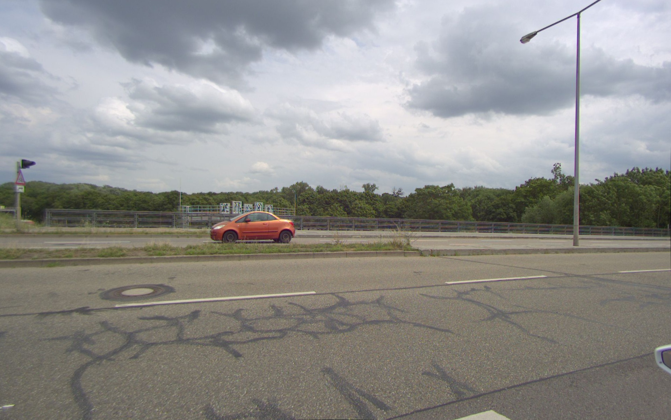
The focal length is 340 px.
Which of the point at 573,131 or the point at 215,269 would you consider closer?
the point at 215,269

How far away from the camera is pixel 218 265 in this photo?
7864 millimetres

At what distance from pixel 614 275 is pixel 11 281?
12622 millimetres

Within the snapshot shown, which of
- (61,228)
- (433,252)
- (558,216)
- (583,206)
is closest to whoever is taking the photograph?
(433,252)

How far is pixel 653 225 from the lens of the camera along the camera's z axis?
49.2m

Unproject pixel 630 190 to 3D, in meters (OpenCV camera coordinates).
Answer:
(40.35, -2.92, 47.37)

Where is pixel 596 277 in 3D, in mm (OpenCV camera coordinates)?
(6127, 1484, 8155)

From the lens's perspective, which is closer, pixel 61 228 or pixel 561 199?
pixel 61 228

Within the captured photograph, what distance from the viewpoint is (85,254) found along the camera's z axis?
763cm

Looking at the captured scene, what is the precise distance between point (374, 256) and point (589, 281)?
5.13 meters

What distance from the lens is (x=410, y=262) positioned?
917 cm

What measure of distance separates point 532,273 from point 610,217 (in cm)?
4766

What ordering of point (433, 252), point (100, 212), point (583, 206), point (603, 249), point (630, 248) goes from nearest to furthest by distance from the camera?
point (433, 252) → point (603, 249) → point (630, 248) → point (100, 212) → point (583, 206)

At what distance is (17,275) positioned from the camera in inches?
246

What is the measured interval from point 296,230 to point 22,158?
545 inches

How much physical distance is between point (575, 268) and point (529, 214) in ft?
199

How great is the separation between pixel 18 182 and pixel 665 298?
24458 mm

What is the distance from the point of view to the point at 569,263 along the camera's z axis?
10.3 meters

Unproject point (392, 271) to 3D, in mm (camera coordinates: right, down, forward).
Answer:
(1270, 1309, 7990)

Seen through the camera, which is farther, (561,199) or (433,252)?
(561,199)

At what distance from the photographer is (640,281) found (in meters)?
7.89

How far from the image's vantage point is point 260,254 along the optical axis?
898 centimetres

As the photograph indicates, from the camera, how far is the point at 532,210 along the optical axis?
62355 mm
